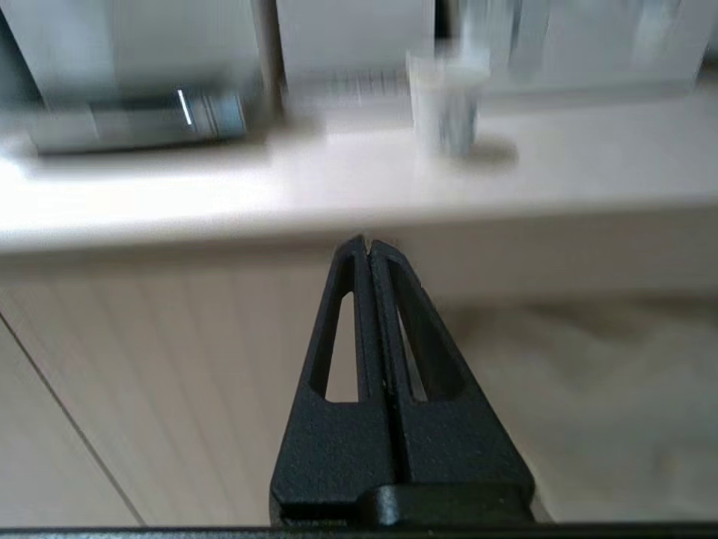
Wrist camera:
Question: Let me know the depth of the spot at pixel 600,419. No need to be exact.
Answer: 72 cm

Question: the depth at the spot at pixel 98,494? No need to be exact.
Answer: 69 cm

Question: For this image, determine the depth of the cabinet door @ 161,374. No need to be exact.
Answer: 53 cm

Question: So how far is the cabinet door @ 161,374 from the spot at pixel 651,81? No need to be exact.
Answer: 67 cm

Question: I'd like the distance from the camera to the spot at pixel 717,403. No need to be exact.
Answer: 71 cm

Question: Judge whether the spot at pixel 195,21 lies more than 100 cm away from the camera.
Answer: no

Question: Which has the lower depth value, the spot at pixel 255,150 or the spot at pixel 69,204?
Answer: the spot at pixel 69,204

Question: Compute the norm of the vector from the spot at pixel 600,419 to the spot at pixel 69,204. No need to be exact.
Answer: 75 cm

